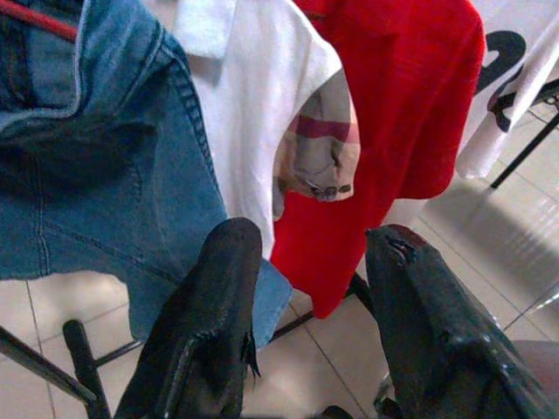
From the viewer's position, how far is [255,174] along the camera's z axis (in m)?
0.36

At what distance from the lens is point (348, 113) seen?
29.8 cm

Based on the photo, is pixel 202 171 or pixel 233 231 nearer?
pixel 233 231

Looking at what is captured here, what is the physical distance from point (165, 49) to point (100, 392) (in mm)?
741

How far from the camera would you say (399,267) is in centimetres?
7.6

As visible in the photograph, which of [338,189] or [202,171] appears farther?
[338,189]

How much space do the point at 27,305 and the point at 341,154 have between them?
840mm

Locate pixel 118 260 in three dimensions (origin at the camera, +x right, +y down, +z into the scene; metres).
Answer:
(-0.170, 0.054, 0.369)

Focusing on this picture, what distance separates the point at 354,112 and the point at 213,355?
0.27 meters

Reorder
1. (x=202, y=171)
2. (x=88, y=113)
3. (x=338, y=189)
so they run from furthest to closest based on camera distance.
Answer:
(x=338, y=189), (x=202, y=171), (x=88, y=113)

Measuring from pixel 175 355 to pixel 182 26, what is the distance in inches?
9.76

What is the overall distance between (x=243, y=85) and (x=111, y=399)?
0.73 meters

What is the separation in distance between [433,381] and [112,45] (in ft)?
0.55

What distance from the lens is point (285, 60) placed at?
0.878ft

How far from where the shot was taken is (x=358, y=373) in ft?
2.74

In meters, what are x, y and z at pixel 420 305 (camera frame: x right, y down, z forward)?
(0.026, 0.018, 0.067)

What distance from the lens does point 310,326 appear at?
2.874 feet

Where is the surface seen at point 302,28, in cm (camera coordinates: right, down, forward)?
(1.4, -12.8, 25.1)

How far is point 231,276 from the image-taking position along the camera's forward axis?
7.1cm

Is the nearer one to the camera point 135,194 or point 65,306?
point 135,194

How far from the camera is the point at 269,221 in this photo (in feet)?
1.29

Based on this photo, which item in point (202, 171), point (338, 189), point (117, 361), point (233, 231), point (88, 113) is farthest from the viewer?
point (117, 361)

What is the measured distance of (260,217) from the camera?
390mm
